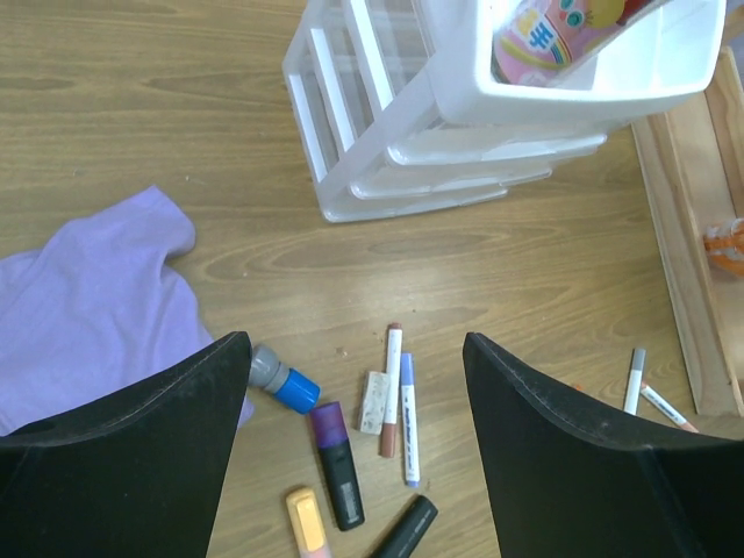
What's the physical length of the purple marker at 331,438? In centimeters, please. Looks like 10.5 cm.
How wide is the purple marker at 331,438 where the fingers would close on it? In centimeters, please. Best guess: 2.4 cm.
Out of the cloth at 99,316 and the orange highlighter at 306,520, which is closer in? The cloth is closer.
How far does the camera sit from the purple marker at 331,438? In centimeters, please. That's 38.1 cm.
Judging from the image, how far is the purple marker at 331,438 from the orange highlighter at 306,520? In centimeters, please. They're about 6.5 cm apart.
